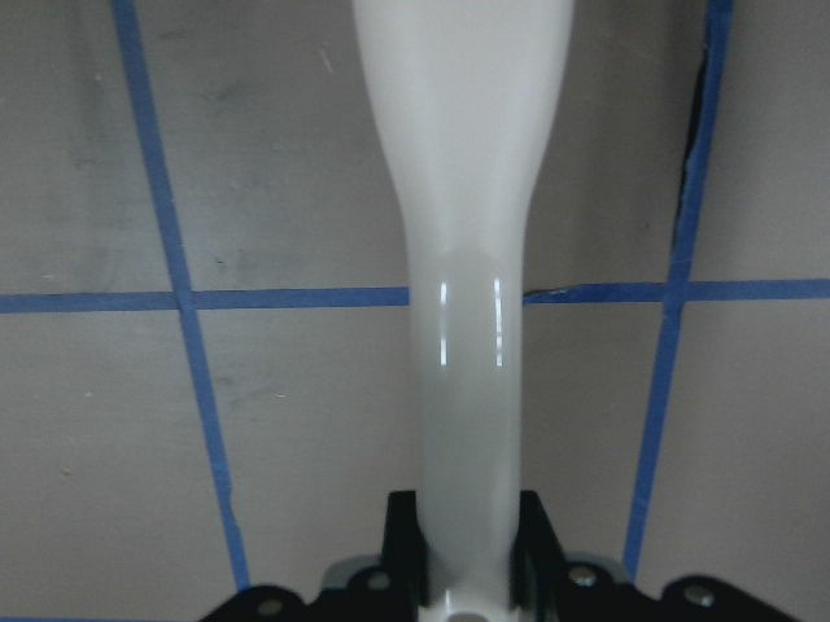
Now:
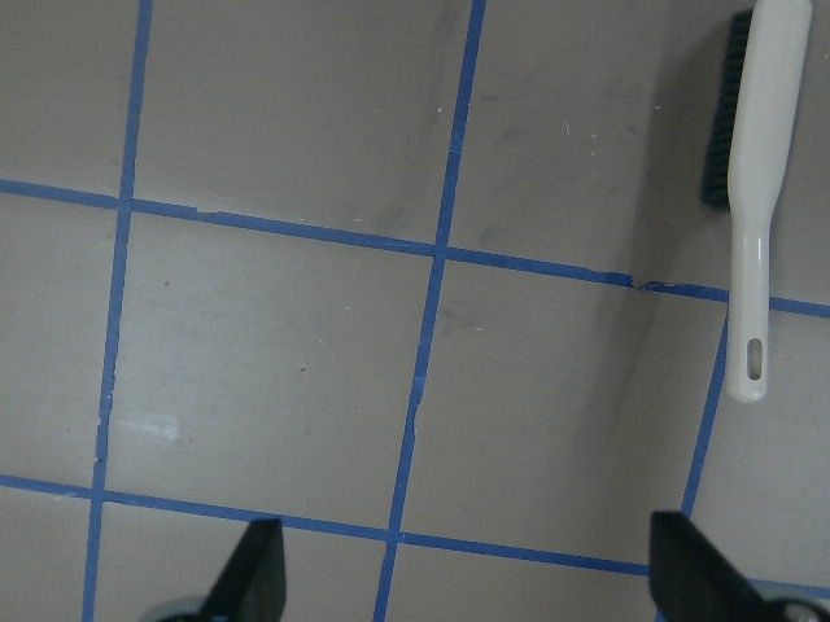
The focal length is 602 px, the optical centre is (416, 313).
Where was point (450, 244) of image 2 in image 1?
[195, 288]
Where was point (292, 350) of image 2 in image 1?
[44, 453]
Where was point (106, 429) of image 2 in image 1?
out of view
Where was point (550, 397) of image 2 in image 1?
[407, 465]
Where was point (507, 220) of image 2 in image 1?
[270, 238]
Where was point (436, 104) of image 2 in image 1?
[88, 68]
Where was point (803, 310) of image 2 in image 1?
[795, 296]
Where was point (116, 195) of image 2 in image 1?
out of view
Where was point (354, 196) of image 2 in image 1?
[29, 242]
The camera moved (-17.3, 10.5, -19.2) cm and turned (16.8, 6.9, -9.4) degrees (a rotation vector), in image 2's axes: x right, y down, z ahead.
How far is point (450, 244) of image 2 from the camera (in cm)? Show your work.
In image 1: (195, 288)
Lens distortion: small
Corrected for the turn = (195, 288) rotated by (-16.8, -6.9, 9.4) degrees = (95, 425)
Shift in x = 95 - 450 = -355 px
Pixels from centre = 95 - 416 = -321 px
Depth = (focal length * move right - pixels from centre * move ahead) / shift = (602 * (-17.3) - (-321) * (-19.2)) / (-355) = (-10414.6 - 6163.2) / (-355) = -16577.8 / (-355) = 46.7 cm
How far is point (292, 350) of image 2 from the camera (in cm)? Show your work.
In image 1: (44, 453)
Lens distortion: small
Corrected for the turn = (44, 453) rotated by (-16.8, -6.9, 9.4) degrees = (-155, 596)
Shift in x = -155 - 292 = -447 px
Pixels from centre = -155 - 416 = -571 px
Depth = (focal length * move right - pixels from centre * move ahead) / shift = (602 * (-17.3) - (-571) * (-19.2)) / (-447) = (-10414.6 - 10963.2) / (-447) = -21377.8 / (-447) = 47.8 cm
